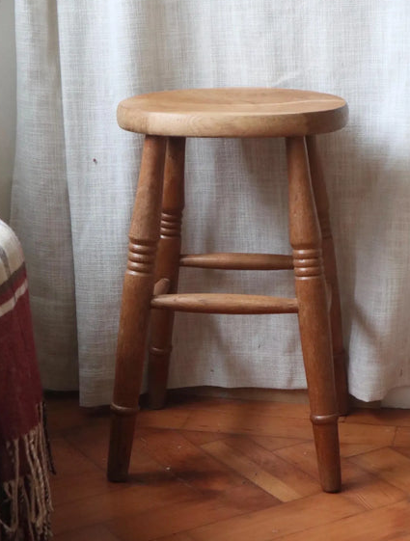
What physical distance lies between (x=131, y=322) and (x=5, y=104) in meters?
0.48

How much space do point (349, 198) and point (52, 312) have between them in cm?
49

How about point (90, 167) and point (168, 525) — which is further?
point (90, 167)

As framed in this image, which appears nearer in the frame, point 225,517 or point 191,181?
point 225,517

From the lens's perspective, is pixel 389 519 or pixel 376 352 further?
pixel 376 352

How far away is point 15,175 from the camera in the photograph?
1.43m

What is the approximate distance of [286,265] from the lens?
1271mm

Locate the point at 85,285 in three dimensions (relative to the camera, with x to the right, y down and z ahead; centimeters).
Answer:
(-18, 2, 138)

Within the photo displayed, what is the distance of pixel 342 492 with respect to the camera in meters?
1.19

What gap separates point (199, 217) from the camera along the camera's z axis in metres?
1.41

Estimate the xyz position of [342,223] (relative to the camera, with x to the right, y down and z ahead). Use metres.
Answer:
(0.21, -0.07, 1.38)

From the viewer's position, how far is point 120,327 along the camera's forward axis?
1.18 metres

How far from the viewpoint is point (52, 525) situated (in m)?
1.13

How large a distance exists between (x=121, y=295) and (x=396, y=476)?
1.57 ft

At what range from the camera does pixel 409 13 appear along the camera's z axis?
126cm

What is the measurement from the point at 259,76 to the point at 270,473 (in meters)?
0.56

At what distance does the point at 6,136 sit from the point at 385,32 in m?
0.60

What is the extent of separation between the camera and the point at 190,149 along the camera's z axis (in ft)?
4.54

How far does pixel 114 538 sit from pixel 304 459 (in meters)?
0.31

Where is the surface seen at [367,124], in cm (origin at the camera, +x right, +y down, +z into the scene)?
(23, -21, 132)

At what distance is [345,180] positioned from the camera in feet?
4.44
